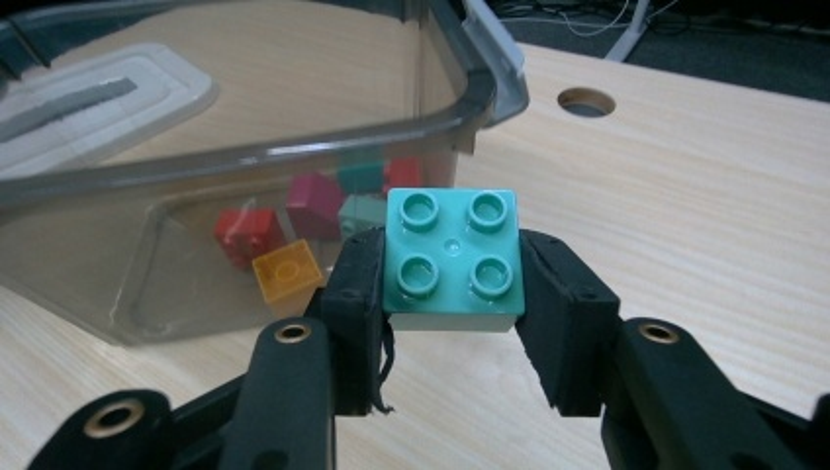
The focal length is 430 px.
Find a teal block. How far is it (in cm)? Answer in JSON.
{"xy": [451, 257], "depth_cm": 9.8}
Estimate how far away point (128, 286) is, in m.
0.186
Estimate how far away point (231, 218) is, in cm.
16.2
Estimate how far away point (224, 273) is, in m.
0.191
